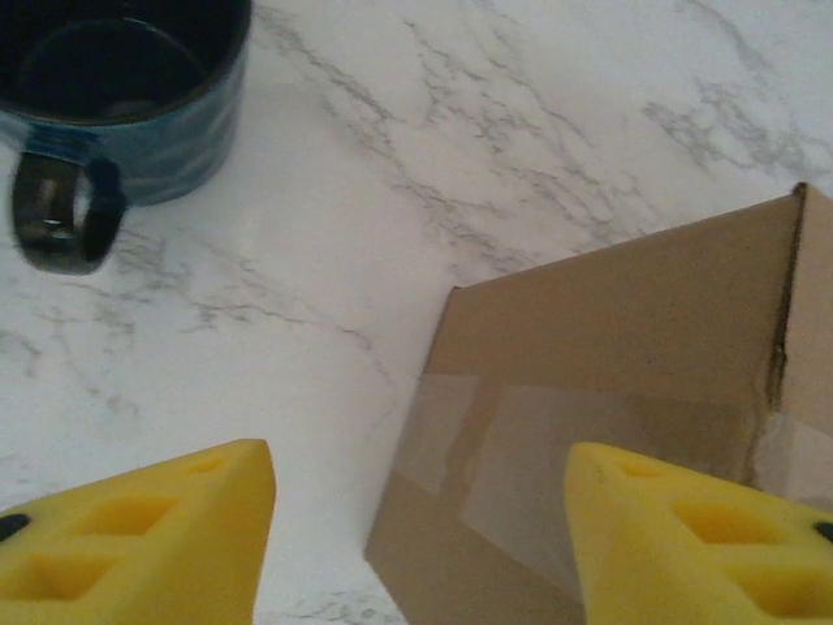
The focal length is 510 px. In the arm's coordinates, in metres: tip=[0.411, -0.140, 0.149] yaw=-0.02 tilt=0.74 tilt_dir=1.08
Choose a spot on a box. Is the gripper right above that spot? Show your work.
Box: at (674, 345)
Spot straight below the gripper: (300, 416)
Error right in the image ≈ 0.066 m
Error up in the image ≈ 0.025 m
Image right, in the arm's axes = (cos(yaw), sin(yaw)) = (cos(-0.02), sin(-0.02)) = (1.000, -0.020)
Image up, in the arm's axes = (-sin(yaw), cos(yaw)) = (0.020, 1.000)
Move = error right * image right + error up * image up = 0.066 * (1.000, -0.020) + 0.025 * (0.020, 1.000) = (0.067, 0.024) m
Target = tip + move = (0.411, -0.140) + (0.067, 0.024) = (0.478, -0.116) m
Length of the move = sqrt(0.067^2 + 0.024^2) = 0.071 m
Lined up (within 0.02 m)? 0.071 >= 0.02, so no
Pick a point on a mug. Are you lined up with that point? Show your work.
Mug: at (120, 90)
Spot straight below the gripper: (300, 416)
Error right in the image ≈ -0.080 m
Error up in the image ≈ 0.132 m
Image right, in the arm's axes = (cos(yaw), sin(yaw)) = (cos(-0.02), sin(-0.02)) = (1.000, -0.020)
Image up, in the arm's axes = (-sin(yaw), cos(yaw)) = (0.020, 1.000)
Move = error right * image right + error up * image up = -0.080 * (1.000, -0.020) + 0.132 * (0.020, 1.000) = (-0.077, 0.134) m
Target = tip + move = (0.411, -0.140) + (-0.077, 0.134) = (0.334, -0.006) m
Length of the move = sqrt((-0.077)^2 + 0.134^2) = 0.155 m
Lined up (within 0.02 m)? 0.155 >= 0.02, so no
